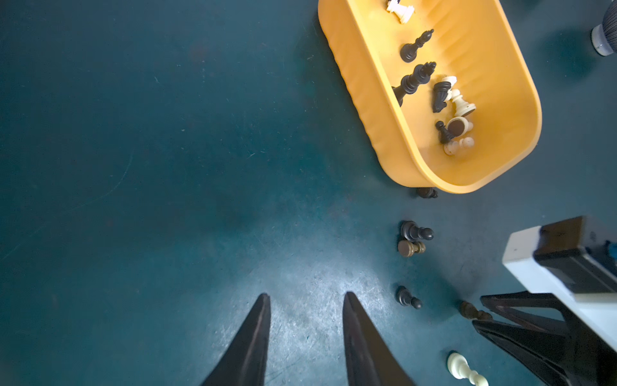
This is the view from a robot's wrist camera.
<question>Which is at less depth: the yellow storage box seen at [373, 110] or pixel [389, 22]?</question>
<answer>yellow storage box seen at [373, 110]</answer>
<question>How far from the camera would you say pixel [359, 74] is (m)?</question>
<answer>0.20</answer>
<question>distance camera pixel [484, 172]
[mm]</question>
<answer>197</answer>
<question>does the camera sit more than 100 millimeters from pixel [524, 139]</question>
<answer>yes</answer>
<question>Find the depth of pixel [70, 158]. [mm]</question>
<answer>164</answer>
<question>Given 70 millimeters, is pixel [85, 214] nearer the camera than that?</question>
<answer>no</answer>
